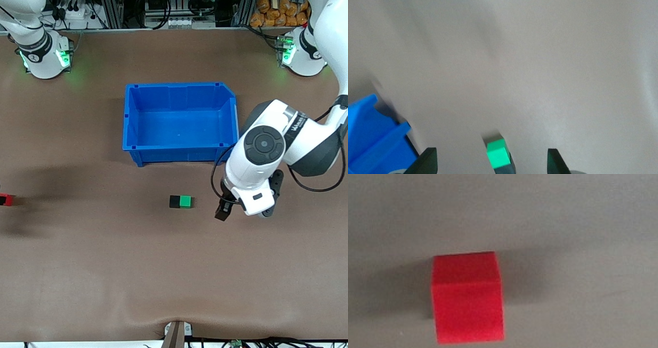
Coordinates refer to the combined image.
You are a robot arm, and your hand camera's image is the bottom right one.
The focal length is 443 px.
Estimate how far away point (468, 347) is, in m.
0.27
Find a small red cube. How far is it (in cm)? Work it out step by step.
Location: (469, 298)
Edges: (464, 254), (470, 342)
Span in the image = sqrt((470 - 464)^2 + (342 - 254)^2) = 88 px
Actual span: about 4.8 cm
Depth = focal length * actual span / span in the image = 443 * 4.8 / 88 = 24.2 cm
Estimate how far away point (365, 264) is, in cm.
25.3
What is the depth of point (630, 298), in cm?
25.6
